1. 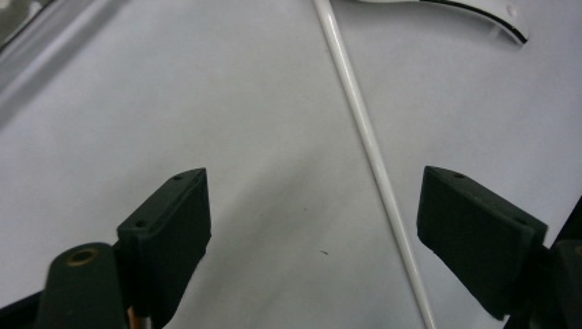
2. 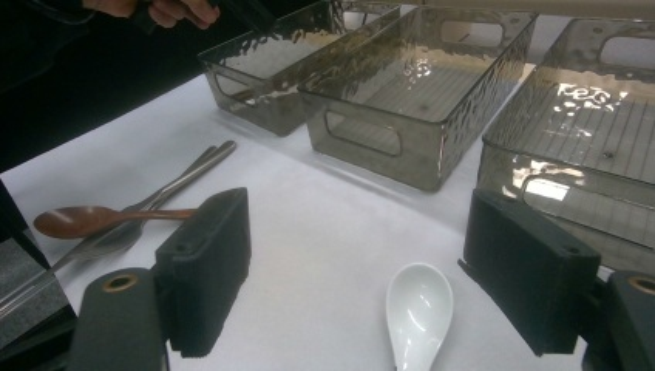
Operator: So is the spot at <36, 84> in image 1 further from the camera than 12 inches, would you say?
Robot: nope
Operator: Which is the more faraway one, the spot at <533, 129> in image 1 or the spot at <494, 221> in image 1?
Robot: the spot at <533, 129> in image 1
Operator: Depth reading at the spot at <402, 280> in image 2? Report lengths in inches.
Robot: 9 inches
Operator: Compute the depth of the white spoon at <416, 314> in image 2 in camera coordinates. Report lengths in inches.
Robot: 9 inches
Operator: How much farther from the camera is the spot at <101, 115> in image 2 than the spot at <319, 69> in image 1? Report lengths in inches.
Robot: 22 inches
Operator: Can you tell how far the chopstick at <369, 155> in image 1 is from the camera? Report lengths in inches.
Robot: 6 inches
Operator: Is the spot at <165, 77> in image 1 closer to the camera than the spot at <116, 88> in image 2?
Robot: yep
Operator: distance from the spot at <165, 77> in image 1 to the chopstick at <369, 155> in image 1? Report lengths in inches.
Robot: 4 inches
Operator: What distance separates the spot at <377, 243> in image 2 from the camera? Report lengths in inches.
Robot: 11 inches
